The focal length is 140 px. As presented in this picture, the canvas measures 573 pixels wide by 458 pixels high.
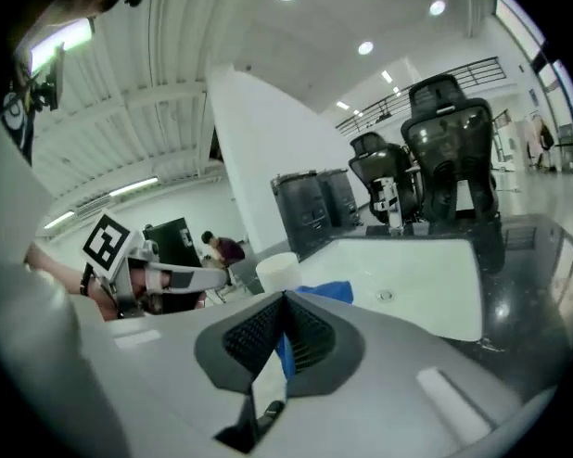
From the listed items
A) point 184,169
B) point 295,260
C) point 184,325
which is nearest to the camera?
point 184,325

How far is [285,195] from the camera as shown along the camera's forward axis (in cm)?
136.2

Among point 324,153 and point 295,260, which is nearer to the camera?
point 295,260

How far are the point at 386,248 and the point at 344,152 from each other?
140.47 inches

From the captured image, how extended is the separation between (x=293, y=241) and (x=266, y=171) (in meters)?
0.678

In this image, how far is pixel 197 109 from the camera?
59.33 inches

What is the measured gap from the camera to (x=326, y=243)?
522mm

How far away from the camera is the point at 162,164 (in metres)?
2.217

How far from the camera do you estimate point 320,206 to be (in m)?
1.504

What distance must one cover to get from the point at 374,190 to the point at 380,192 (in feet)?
0.272

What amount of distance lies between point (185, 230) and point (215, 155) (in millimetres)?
2589

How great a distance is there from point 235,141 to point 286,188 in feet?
2.072

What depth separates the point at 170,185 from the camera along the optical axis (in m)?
2.952

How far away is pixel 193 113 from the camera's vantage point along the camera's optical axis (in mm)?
1538

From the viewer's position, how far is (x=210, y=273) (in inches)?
6.54

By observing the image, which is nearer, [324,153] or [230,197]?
[324,153]

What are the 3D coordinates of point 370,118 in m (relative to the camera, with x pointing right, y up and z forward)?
(3.231, 4.235, 4.001)

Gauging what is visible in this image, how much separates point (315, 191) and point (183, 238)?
54.80 inches

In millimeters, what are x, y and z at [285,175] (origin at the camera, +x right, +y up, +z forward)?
(-14, 509, 1281)

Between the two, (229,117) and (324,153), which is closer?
(229,117)

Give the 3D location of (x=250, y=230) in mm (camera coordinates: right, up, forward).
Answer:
(-280, -12, 1080)

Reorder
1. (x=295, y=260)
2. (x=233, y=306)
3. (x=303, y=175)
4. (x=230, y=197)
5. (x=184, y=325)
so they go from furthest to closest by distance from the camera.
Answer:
(x=230, y=197)
(x=303, y=175)
(x=295, y=260)
(x=233, y=306)
(x=184, y=325)

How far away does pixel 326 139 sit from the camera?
2778 mm
